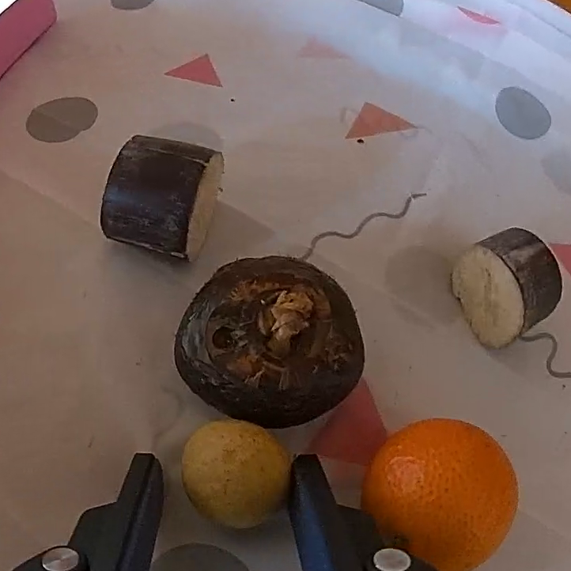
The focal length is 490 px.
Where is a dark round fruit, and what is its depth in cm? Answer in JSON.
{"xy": [267, 345], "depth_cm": 11.6}
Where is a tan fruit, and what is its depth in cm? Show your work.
Position in the image: (236, 466)
Edges: (182, 470), (289, 478)
Size in the image = √((289 - 182)² + (478 - 470)²) = 107 px
True size ≈ 2.5 cm
Distance from the camera = focal length · true size / size in the image = 490 · 2.5 / 107 = 11.4 cm
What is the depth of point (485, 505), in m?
0.09
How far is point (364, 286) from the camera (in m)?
0.15
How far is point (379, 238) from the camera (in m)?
0.16
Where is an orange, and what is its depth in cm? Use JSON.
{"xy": [439, 487], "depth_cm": 9.4}
